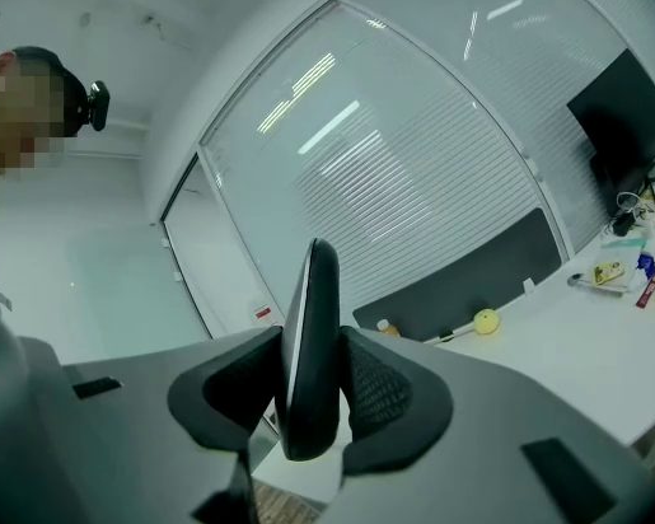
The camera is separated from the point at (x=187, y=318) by 1.320 meters.
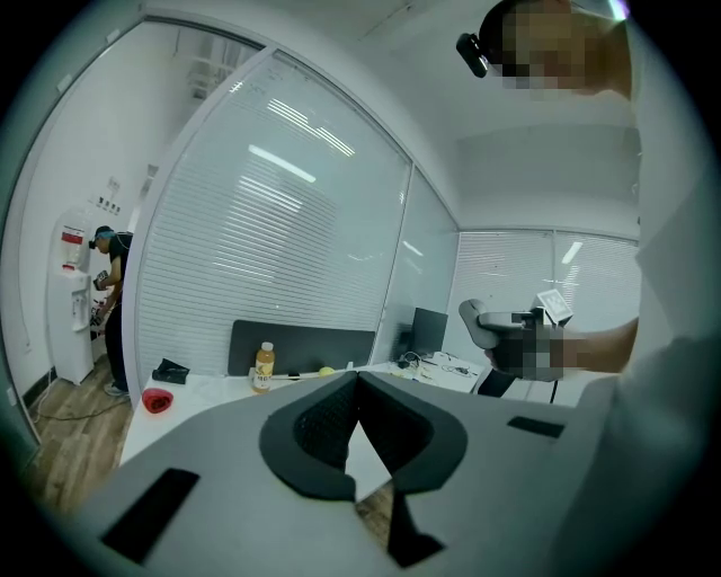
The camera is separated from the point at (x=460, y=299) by 1.737 meters.
